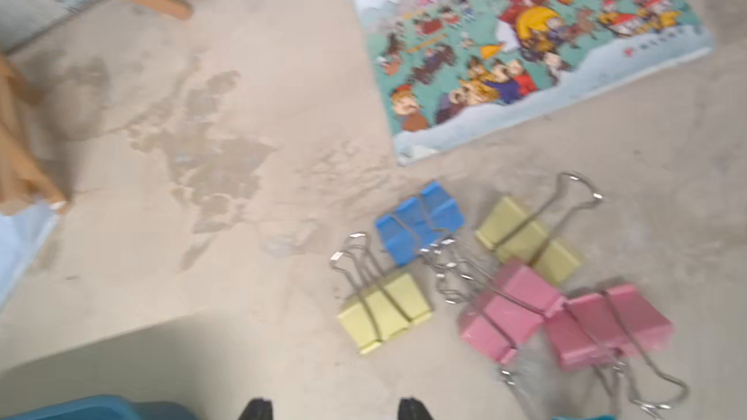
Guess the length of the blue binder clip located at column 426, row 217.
50 mm

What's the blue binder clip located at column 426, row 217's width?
34 mm

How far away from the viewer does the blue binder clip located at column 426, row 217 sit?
243 mm

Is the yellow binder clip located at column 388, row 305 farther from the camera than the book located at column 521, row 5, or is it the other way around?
The book

